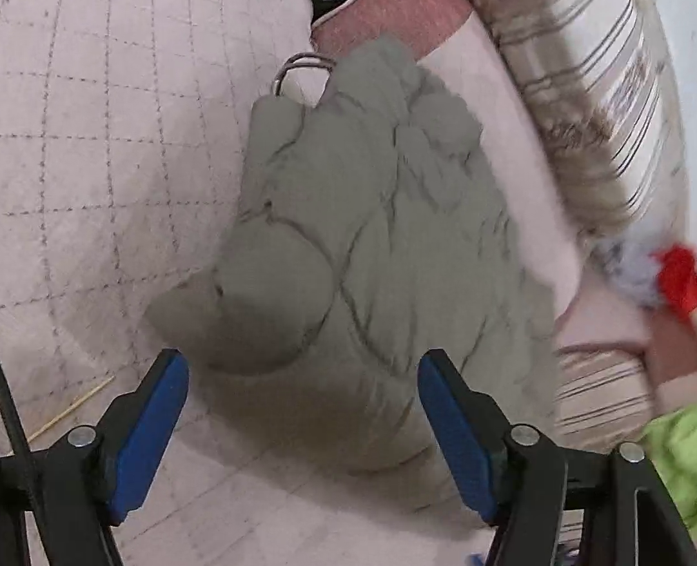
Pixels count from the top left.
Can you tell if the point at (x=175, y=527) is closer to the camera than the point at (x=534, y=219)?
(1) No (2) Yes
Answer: (2)
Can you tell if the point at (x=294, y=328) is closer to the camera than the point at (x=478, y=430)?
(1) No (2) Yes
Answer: (1)
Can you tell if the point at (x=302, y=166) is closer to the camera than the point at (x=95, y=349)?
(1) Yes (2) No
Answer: (2)
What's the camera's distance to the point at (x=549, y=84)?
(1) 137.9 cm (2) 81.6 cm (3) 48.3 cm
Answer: (3)
